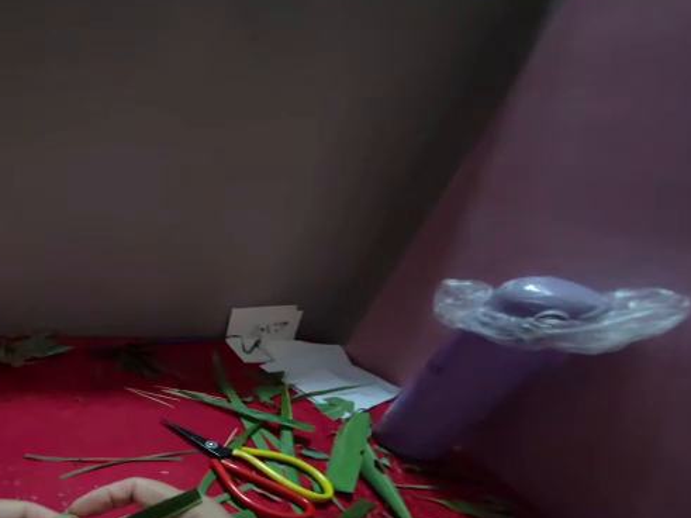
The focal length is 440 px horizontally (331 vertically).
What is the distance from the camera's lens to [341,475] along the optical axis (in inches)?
15.36

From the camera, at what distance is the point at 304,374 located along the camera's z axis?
22.15 inches

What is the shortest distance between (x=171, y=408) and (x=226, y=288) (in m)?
0.26

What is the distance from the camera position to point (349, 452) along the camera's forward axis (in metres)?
0.42

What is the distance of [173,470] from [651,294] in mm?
376

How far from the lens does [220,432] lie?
1.336ft

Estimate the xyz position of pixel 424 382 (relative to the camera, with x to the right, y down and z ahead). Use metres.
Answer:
(0.073, 0.145, 0.462)

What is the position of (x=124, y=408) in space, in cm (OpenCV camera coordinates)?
(-19.3, 18.9, 39.5)

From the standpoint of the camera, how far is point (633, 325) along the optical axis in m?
0.43

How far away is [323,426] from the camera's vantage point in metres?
0.48

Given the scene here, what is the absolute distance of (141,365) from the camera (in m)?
0.48

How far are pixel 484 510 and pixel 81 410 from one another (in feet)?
1.22

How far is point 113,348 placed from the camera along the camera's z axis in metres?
0.50

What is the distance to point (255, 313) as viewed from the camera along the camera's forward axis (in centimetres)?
65.2

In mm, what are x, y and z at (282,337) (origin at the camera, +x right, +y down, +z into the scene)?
(-69, 140, 676)
